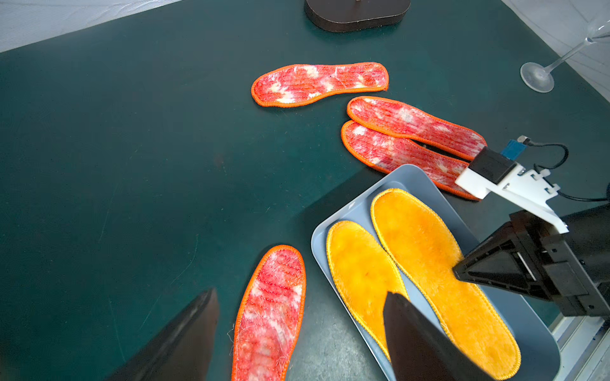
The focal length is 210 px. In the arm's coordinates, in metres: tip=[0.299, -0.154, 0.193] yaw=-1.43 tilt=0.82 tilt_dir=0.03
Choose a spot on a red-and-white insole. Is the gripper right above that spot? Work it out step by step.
Red-and-white insole: pixel (270, 313)
Going straight down, the gripper lands at: (284, 280)
Offset right in the picture ~ -0.015 m
Offset up in the picture ~ -0.034 m
Picture right, in the arm's axes = (cos(yaw), sin(yaw)) = (cos(-1.43), sin(-1.43)) = (0.140, -0.990)
Picture up, in the arm's axes = (-sin(yaw), cos(yaw)) = (0.990, 0.140)
Move = offset right * picture right + offset up * picture up = -0.015 * (0.140, -0.990) + (-0.034) * (0.990, 0.140) = (-0.036, 0.010) m
New position = tip + move = (0.299, -0.154) + (-0.036, 0.010) = (0.263, -0.144) m
Distance to move = sqrt((-0.036)**2 + 0.010**2) = 0.037 m
Lined up (within 0.02 m)? 0.037 >= 0.02, so no
